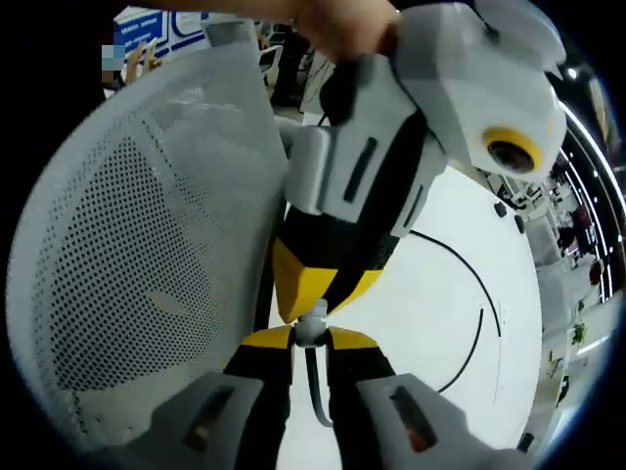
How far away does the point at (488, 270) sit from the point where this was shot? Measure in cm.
Around 38.9 cm.
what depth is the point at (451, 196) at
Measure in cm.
Around 46.4 cm.
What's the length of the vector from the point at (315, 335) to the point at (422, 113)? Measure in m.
Around 0.124 m.
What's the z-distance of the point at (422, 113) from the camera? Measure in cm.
Around 7.5 cm.
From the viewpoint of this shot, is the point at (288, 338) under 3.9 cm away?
No.
